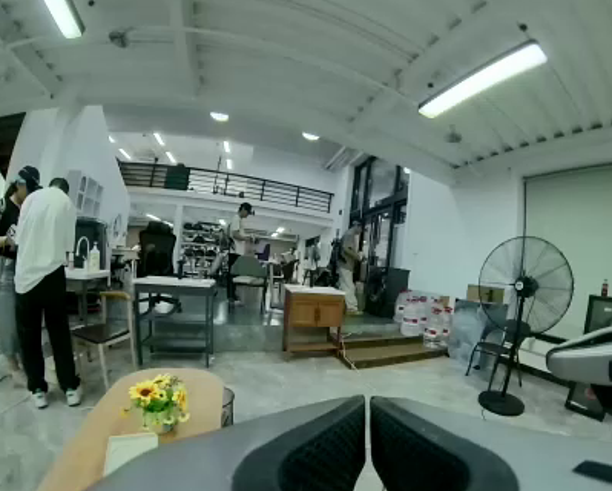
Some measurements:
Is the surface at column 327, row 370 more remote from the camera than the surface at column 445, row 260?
no

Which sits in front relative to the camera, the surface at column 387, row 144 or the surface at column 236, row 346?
the surface at column 236, row 346

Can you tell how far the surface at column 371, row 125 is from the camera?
2.59 metres

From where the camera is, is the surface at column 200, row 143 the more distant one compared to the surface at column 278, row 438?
yes

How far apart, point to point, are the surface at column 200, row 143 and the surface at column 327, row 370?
5.69 metres

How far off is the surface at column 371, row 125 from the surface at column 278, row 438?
3.05 metres

